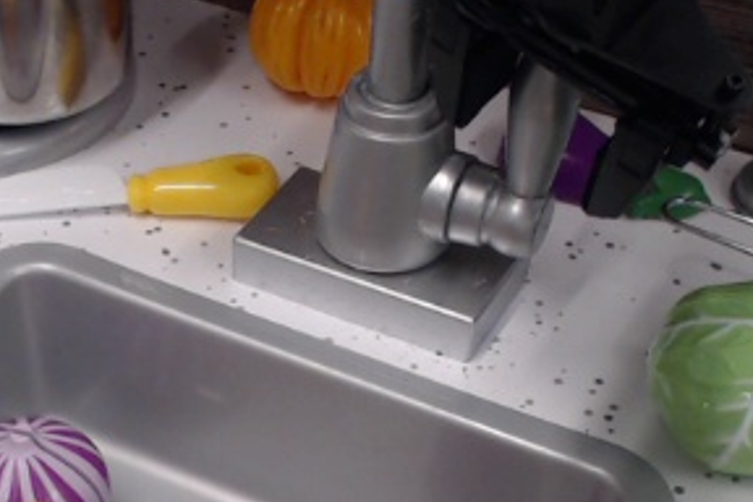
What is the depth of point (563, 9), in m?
0.42
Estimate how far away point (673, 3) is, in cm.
42.5
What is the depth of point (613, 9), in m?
0.41
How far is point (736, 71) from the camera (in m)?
0.42
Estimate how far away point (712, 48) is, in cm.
41.9
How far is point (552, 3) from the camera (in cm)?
42.2
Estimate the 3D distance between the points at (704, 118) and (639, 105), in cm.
1.8
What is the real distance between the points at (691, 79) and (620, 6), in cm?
2.8
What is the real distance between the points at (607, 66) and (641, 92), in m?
0.01
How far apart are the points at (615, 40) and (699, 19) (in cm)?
2.5
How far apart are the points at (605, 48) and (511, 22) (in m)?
0.04
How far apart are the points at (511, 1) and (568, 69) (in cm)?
2.5
